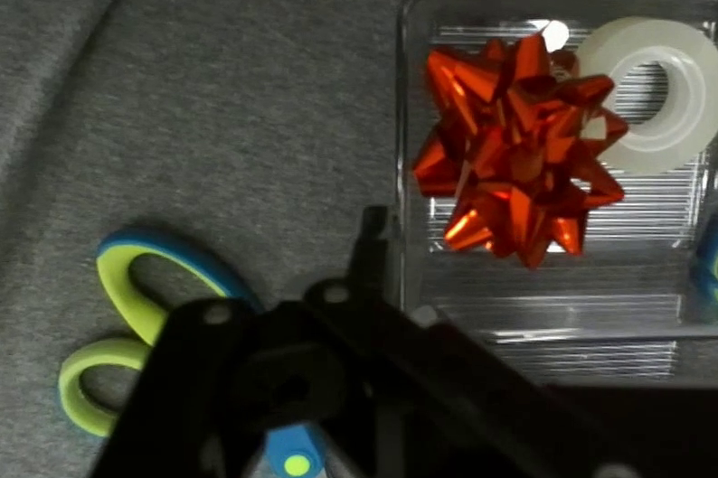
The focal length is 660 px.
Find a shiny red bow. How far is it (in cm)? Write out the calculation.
Position in the image: (524, 130)
Endpoints: (509, 254), (537, 34)
Size in pixels = sqrt((537 - 509)^2 + (254 - 34)^2) = 222 px
True size: about 6.3 cm
Depth = focal length * true size / size in pixels = 660 * 6.3 / 222 = 18.7 cm
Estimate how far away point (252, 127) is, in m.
0.23
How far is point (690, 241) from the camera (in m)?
0.26
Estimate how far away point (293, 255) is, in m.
0.25
